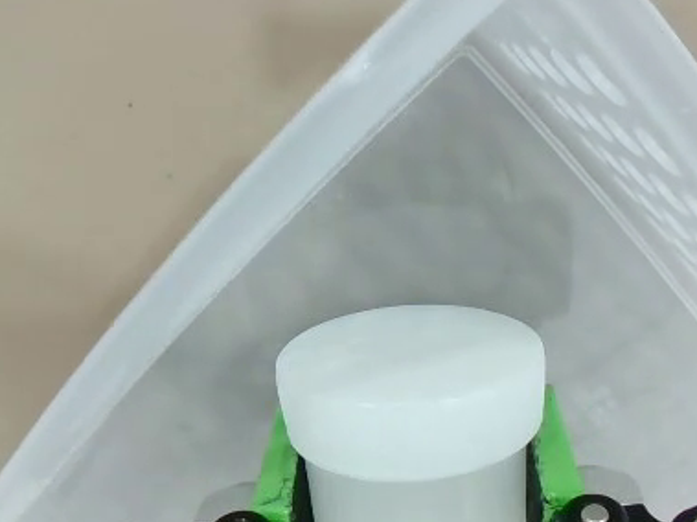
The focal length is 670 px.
Which is closer: pixel (569, 394), pixel (374, 397)?
pixel (374, 397)

Which is closer: pixel (175, 37), pixel (352, 462)?
pixel (352, 462)

Which is closer: pixel (113, 109), pixel (140, 385)?
pixel (113, 109)

What is the distance between the camera and pixel (554, 157) (cm)?
13.7cm

Tell me the distance between pixel (554, 157) and pixel (374, 397). (in cm)
6.6cm

How far does pixel (569, 394) sit from pixel (352, 462) (cm)?
7.3cm

